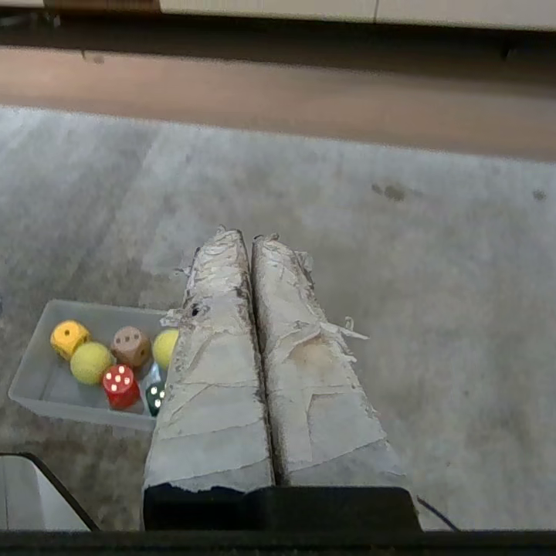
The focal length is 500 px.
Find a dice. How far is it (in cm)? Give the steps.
Location: (118, 384)
Edges: (114, 366), (128, 408)
Apparent size = √((128 − 114)² + (408 − 366)²) = 44 px
Physical size ≈ 7.0 cm
Depth = focal length × physical size / apparent size = 500 × 7.0 / 44 = 79.5 cm
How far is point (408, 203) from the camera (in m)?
1.01
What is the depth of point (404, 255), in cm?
93.2
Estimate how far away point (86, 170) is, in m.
1.16
